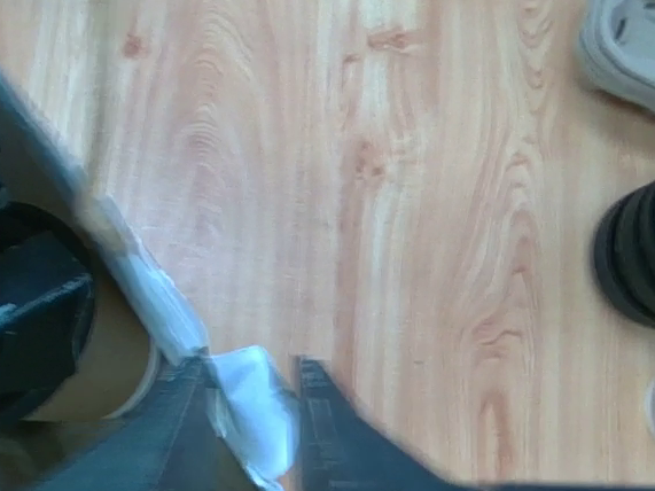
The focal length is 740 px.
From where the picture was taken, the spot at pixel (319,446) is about 10 centimetres away.
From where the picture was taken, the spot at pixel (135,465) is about 9 centimetres away.
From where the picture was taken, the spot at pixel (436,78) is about 51 centimetres away.
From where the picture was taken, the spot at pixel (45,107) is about 46 centimetres away.
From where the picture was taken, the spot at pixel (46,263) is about 19 centimetres away.
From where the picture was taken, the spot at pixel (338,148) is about 48 centimetres away.
